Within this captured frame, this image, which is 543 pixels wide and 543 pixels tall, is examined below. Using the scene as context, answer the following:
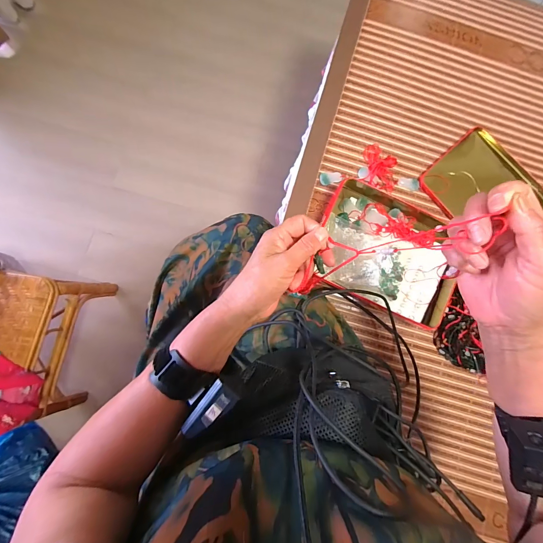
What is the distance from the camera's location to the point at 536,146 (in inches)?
22.38

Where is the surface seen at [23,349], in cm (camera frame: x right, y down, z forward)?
(-52.2, 16.2, 67.1)

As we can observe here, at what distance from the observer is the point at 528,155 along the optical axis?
1.855ft

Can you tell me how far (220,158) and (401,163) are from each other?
627 mm

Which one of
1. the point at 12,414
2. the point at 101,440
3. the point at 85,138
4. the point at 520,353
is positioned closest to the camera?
the point at 520,353

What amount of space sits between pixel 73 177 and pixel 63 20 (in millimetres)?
563

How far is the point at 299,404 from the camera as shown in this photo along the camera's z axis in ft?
1.005

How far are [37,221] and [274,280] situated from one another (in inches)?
42.39

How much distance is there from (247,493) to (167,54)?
4.180 ft

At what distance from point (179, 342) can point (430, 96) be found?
2.103 feet

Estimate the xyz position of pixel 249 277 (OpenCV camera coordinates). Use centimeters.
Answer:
(-2.0, 0.5, 30.0)

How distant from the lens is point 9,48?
1.038m

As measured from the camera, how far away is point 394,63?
58.5cm

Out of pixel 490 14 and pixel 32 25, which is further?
pixel 32 25

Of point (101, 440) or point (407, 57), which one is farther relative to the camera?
point (407, 57)

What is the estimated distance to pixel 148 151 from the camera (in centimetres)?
99.7

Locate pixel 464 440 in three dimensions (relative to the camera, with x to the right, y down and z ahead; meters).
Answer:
(0.333, 0.288, 0.520)

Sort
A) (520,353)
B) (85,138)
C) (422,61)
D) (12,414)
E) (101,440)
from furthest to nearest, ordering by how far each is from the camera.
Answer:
(85,138)
(12,414)
(422,61)
(101,440)
(520,353)

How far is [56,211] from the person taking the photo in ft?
3.411

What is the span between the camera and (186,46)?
1.062 m

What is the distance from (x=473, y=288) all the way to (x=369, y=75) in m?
0.506

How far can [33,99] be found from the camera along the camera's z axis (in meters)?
1.027

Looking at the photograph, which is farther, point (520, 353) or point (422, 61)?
point (422, 61)
